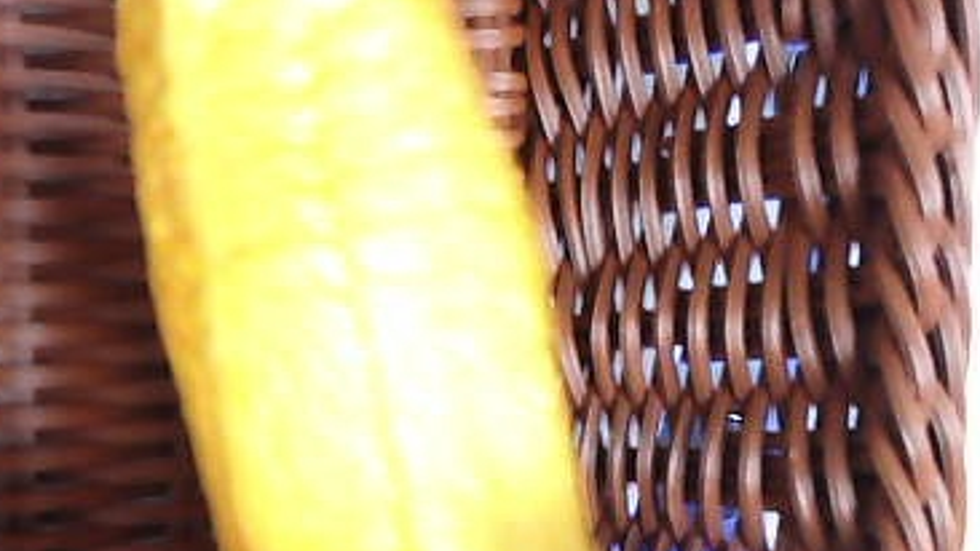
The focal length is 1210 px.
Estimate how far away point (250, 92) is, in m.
0.12
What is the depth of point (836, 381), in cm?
17.4
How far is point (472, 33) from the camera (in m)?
0.20
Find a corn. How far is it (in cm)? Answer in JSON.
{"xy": [381, 445], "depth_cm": 11.4}
